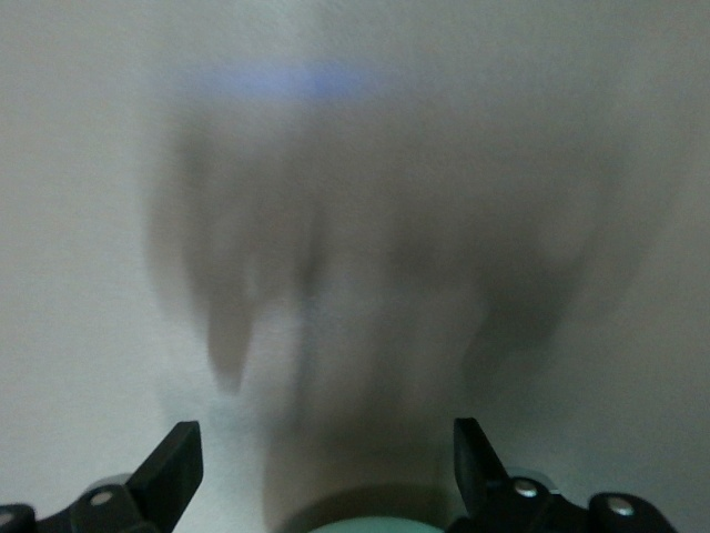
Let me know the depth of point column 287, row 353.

It's roughly 0.154 m from the lens.

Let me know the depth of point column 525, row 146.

It's roughly 0.123 m from the lens.

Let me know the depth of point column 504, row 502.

It's roughly 0.099 m from the lens.

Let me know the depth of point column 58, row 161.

It's roughly 0.125 m from the lens.

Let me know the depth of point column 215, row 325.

It's roughly 0.149 m from the lens.

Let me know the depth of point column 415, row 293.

It's roughly 0.144 m from the lens.

